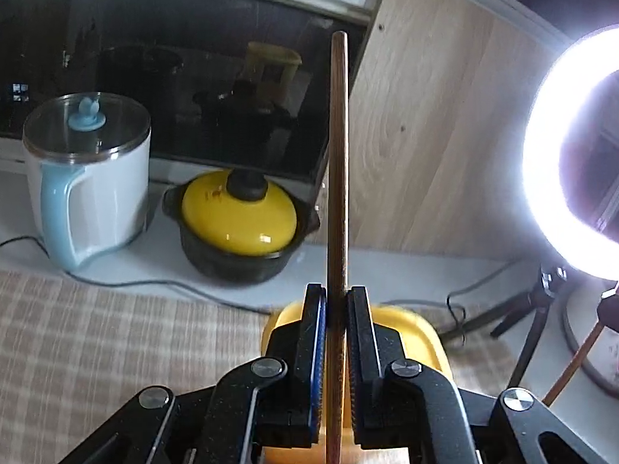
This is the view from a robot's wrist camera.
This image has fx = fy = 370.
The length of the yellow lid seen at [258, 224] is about 141 millimeters.
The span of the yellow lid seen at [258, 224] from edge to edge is 96 millimeters.
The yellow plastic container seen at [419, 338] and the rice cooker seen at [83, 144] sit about 384 millimeters from each other.
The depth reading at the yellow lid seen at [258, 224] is 406 millimeters.
